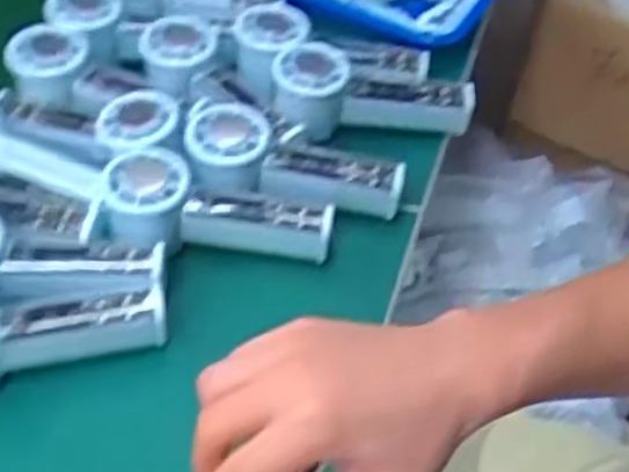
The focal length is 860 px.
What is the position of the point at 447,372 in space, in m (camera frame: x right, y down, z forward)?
(0.060, 0.061, 0.382)

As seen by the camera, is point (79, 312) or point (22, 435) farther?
point (22, 435)

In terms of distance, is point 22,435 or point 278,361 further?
point 22,435

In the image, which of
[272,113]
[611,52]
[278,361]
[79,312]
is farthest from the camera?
[611,52]

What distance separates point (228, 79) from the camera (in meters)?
0.66

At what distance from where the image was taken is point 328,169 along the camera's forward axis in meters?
0.60

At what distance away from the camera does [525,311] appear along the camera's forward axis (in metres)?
0.43

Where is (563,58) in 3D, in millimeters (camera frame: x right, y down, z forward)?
(275, -196, 932)

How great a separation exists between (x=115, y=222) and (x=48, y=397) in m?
0.14

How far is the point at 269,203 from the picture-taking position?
58.1cm

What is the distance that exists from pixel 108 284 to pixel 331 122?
0.21 meters

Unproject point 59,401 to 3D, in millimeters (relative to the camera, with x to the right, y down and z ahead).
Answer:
(-176, 115, 606)

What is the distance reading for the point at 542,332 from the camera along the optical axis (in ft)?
1.37

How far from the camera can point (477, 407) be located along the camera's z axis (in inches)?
15.08

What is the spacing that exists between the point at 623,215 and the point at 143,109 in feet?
2.06

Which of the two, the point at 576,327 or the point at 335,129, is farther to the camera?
the point at 335,129

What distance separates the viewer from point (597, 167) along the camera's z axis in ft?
3.14

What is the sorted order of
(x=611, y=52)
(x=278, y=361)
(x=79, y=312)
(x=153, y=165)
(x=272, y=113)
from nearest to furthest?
(x=278, y=361), (x=79, y=312), (x=153, y=165), (x=272, y=113), (x=611, y=52)

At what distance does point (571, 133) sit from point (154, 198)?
0.55 metres

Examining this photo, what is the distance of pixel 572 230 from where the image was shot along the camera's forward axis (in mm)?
953

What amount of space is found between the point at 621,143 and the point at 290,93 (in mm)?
485

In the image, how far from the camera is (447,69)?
701mm

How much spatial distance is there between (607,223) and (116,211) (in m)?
0.63
